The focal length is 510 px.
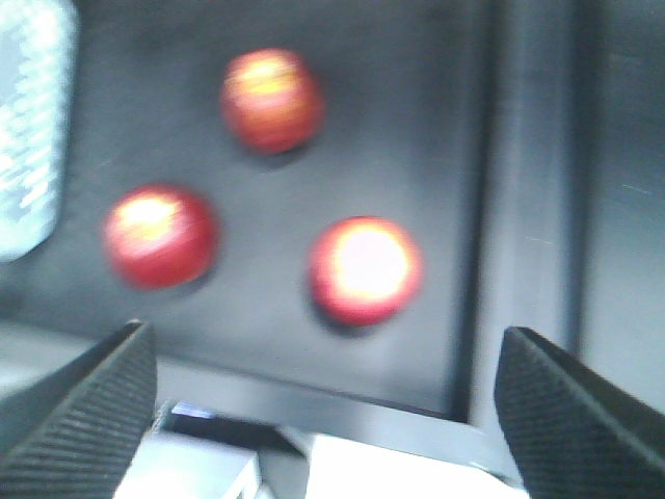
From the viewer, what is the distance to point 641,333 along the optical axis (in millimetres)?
406

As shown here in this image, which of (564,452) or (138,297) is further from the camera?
(138,297)

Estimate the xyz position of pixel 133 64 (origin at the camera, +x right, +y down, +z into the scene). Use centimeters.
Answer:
(-17.5, -14.8, 45.4)

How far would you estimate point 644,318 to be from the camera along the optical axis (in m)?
0.409

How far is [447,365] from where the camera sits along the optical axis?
1.300 ft

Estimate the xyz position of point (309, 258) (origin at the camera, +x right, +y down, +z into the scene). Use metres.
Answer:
(-0.020, 0.020, 0.417)

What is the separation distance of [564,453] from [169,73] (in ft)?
1.453

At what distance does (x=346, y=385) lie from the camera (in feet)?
1.295

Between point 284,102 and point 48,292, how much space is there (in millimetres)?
233

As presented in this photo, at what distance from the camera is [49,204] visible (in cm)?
41.4

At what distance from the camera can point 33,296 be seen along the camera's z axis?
400mm

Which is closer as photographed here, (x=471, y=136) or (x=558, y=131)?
(x=558, y=131)

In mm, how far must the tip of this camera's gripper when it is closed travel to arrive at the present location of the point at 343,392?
286

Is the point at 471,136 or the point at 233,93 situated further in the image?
the point at 471,136

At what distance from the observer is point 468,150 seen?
43.9 cm

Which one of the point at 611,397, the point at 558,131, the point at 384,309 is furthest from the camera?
the point at 558,131

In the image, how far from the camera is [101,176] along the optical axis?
16.78 inches

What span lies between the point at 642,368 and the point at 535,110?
214mm

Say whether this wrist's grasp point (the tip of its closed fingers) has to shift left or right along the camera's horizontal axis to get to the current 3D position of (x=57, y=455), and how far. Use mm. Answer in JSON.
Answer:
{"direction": "left", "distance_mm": 41}

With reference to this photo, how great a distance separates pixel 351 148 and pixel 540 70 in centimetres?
15.8

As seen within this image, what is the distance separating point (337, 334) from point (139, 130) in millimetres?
238

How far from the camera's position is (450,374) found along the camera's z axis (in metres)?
0.392

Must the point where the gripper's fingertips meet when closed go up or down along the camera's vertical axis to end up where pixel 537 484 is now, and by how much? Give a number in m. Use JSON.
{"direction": "down", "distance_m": 0.020}

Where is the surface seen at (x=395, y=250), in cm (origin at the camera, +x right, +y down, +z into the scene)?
(4.3, 1.1, 35.5)

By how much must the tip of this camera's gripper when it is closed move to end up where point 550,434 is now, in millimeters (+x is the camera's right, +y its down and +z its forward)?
(41, 8, -23)

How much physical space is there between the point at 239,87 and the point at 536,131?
21.9 centimetres

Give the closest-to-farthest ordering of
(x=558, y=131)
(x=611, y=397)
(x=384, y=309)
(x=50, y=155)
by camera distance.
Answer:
1. (x=611, y=397)
2. (x=384, y=309)
3. (x=558, y=131)
4. (x=50, y=155)
